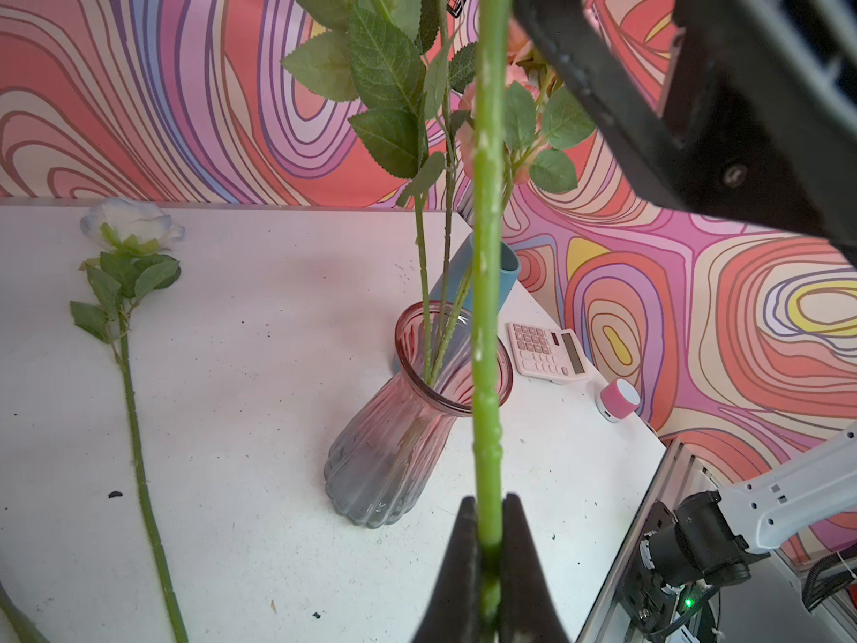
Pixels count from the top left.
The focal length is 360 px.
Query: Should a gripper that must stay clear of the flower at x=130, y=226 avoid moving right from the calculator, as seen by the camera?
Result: No
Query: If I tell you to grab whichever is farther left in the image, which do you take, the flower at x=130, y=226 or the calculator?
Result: The flower
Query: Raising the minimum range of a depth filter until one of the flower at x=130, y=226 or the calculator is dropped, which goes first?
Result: The flower
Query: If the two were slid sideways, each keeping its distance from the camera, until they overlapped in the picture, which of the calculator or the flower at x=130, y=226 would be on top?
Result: The flower
